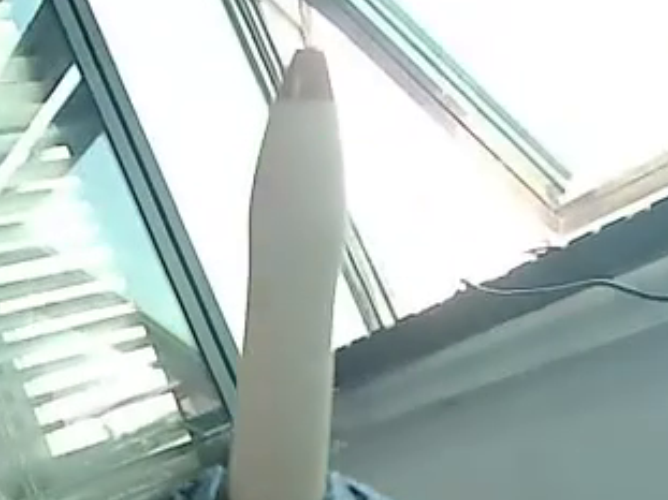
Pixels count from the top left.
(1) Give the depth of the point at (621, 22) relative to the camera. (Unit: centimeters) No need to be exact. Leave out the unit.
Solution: 87
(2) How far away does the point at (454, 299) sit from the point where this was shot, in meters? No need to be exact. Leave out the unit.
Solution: 0.55
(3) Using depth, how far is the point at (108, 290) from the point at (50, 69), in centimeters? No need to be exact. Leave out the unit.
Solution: 19
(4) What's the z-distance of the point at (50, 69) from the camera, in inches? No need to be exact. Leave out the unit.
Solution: 32
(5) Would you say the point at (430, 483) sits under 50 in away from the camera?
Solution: yes
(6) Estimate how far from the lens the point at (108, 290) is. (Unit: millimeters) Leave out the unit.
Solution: 784
